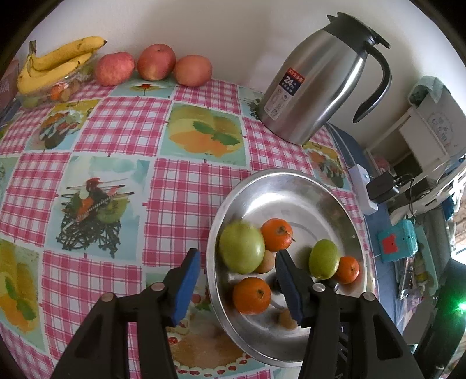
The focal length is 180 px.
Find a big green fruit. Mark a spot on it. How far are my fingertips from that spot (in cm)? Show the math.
Where the fingertips would meet: at (235, 251), depth ≈ 13.1 cm
Big green fruit: at (241, 247), depth ≈ 14.3 cm
Ahead = object depth - fingertip depth = 14.3 - 13.1 = 1.2 cm
Right of the fingertips ≈ 0.4 cm
Down from the fingertips ≈ 0.0 cm
Total distance = √(ahead² + right² + down²) = √(1.2² + 0.4² + 0.0²) = 1.3 cm
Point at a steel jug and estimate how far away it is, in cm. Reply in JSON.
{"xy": [317, 84], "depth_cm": 20.5}
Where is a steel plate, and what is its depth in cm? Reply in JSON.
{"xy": [280, 178], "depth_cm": 21.2}
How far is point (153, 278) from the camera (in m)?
0.141
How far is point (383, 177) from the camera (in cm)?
26.8
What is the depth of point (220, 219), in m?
0.155
